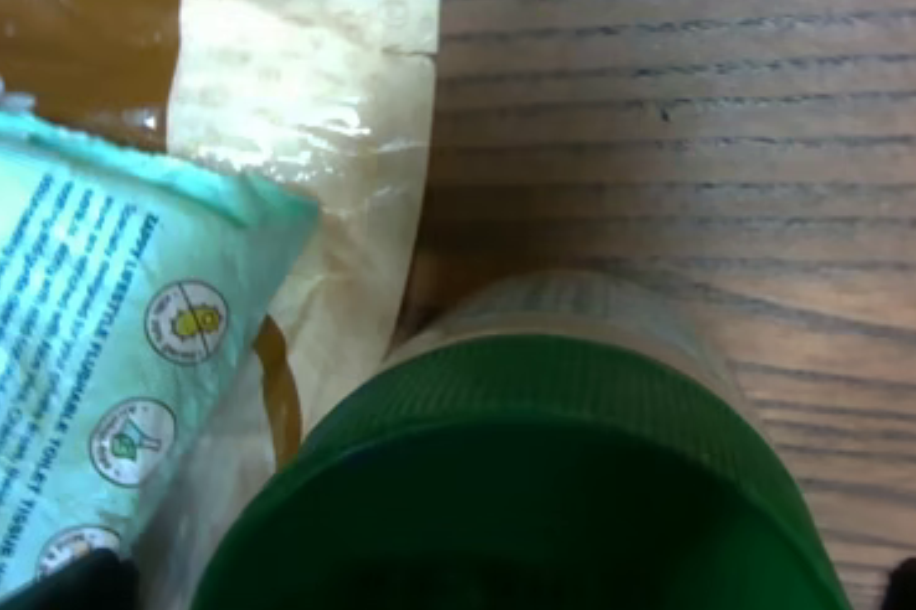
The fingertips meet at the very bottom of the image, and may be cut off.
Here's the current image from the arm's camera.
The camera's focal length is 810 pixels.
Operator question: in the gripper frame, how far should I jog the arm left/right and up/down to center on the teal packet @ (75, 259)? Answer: 6.7 cm to the left and 2.8 cm up
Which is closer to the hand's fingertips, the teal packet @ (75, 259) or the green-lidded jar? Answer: the green-lidded jar
